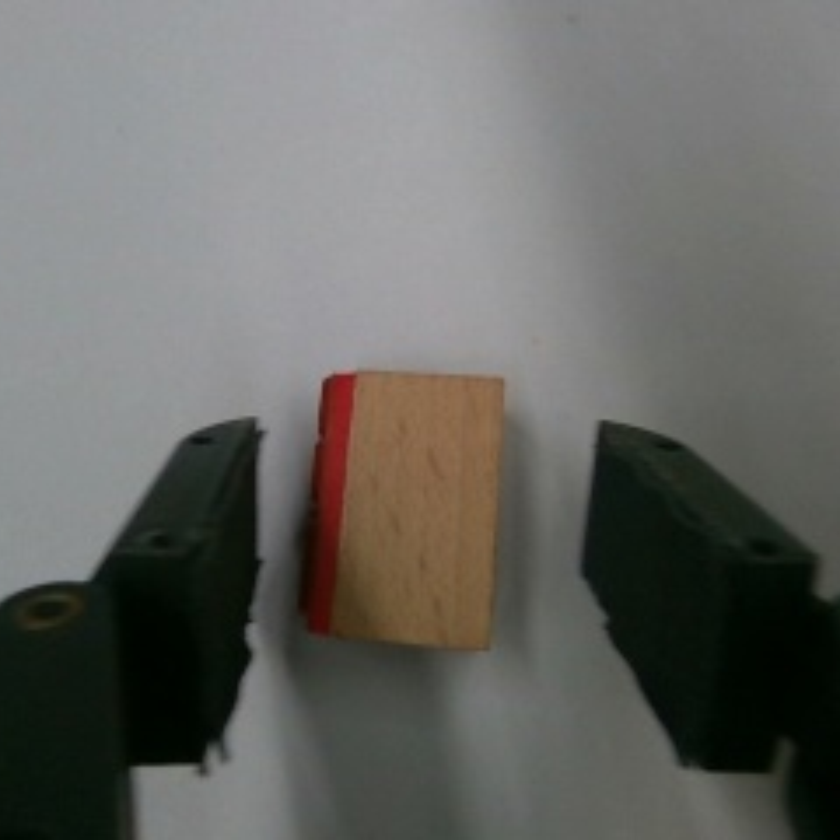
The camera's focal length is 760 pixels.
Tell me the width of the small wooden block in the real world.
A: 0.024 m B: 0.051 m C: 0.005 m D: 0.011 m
A

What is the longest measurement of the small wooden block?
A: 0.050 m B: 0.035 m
B

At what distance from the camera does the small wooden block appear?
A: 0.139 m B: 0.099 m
B

